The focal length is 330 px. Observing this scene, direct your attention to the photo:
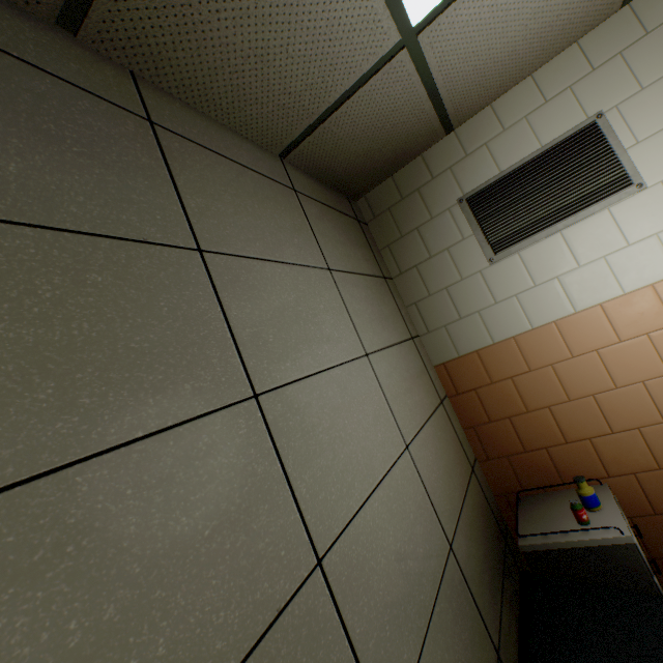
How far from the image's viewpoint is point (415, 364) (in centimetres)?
221

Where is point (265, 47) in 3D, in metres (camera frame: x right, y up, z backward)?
(-0.25, 1.06, -1.24)

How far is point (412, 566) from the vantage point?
125cm

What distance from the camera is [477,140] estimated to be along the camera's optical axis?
7.33ft

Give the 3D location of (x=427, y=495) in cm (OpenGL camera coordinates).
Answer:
(46, -78, -158)

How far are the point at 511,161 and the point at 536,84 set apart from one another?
0.45 metres

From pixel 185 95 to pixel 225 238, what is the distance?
63 centimetres

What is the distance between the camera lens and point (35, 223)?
691 mm

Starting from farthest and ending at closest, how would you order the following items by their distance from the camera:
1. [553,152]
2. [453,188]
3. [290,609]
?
[453,188], [553,152], [290,609]

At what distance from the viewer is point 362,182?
7.98 ft

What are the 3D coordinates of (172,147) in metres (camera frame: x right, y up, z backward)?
(-0.55, 0.63, -1.14)

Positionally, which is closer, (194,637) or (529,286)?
(194,637)

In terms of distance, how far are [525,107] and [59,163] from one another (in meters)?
2.49

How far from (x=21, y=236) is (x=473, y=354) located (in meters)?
2.39

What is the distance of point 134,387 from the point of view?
71 centimetres

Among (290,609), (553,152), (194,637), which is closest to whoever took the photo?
(194,637)

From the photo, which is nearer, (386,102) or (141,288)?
(141,288)

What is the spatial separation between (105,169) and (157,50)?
1.81 feet

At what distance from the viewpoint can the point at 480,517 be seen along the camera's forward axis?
6.56 ft

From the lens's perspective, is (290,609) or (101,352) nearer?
(101,352)

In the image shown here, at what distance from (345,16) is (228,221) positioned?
0.89m

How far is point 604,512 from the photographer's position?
5.73 feet

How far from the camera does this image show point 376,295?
215 cm
